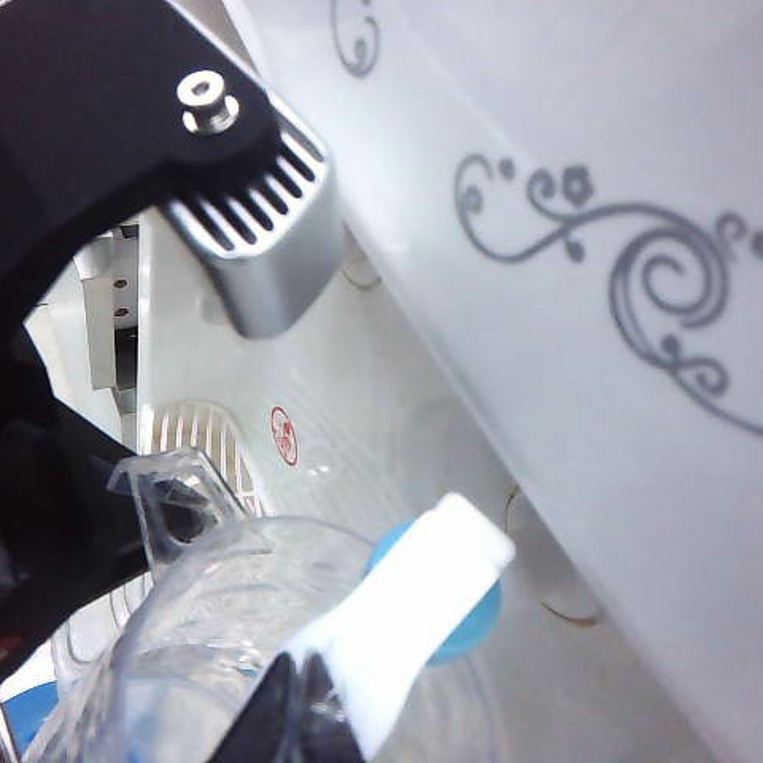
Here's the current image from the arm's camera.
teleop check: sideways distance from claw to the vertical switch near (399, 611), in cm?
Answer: right by 1.4
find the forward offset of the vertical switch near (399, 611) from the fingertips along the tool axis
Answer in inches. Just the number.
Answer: 0.3
